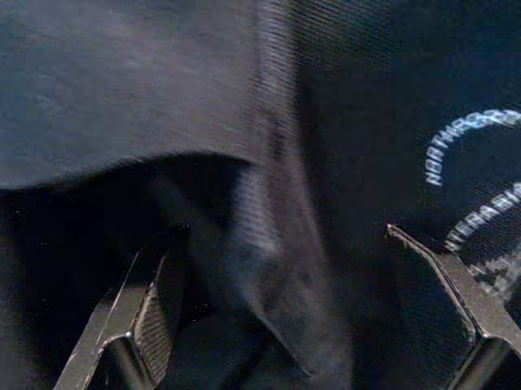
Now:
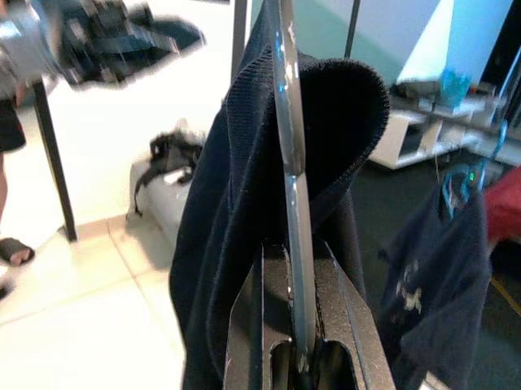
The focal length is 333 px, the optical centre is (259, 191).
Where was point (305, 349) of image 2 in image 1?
moved
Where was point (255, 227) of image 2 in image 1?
moved
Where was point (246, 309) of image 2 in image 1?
on the gripper
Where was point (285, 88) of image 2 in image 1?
moved
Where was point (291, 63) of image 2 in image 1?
moved
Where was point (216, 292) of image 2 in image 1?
on the gripper
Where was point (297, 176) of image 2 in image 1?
moved
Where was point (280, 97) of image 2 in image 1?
moved
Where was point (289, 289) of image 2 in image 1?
moved
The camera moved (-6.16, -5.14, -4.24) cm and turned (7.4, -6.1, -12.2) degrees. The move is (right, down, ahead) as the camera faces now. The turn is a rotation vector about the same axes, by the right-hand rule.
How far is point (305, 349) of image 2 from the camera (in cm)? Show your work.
Same point in image 1: it moved, so can't triangulate
Depth by eye ≈ 6.5 cm
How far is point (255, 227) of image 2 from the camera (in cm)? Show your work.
Same point in image 1: it moved, so can't triangulate
Depth by eye ≈ 8.8 cm
